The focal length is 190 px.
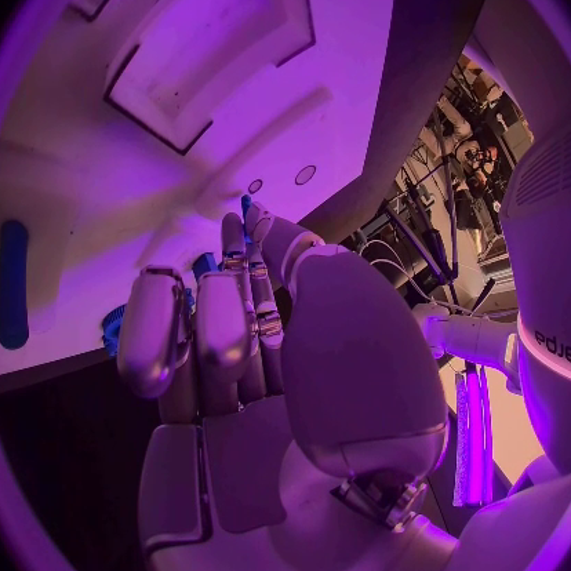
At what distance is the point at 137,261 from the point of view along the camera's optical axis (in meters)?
0.122

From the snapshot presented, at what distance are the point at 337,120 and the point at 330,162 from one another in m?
0.047

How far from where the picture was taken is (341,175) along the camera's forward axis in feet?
0.683

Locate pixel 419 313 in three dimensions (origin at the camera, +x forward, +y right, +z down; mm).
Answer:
(415, 361, 62)

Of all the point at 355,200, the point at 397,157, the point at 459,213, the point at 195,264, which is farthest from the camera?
the point at 459,213

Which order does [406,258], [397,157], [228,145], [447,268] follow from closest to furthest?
[228,145] < [397,157] < [447,268] < [406,258]

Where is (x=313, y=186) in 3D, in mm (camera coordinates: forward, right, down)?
(190, 30, -87)

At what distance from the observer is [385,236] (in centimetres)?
137.2

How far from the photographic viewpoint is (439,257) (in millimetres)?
561

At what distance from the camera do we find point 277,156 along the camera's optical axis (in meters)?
0.119

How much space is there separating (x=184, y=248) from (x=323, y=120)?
0.140m

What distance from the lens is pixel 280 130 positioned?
0.100m

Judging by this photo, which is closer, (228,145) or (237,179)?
(228,145)

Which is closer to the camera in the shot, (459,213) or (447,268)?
(447,268)

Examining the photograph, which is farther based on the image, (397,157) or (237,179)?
(397,157)

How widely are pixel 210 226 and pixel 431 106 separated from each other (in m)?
0.293

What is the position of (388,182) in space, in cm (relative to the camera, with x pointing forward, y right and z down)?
(35.2, 23.0, -18.7)

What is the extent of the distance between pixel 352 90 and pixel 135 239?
0.174 m

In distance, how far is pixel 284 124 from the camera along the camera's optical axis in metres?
0.099

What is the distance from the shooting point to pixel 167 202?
10.1 cm

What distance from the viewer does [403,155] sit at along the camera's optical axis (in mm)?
254

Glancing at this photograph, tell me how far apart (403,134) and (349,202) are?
5.82 inches

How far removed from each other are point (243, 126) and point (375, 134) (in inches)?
6.35
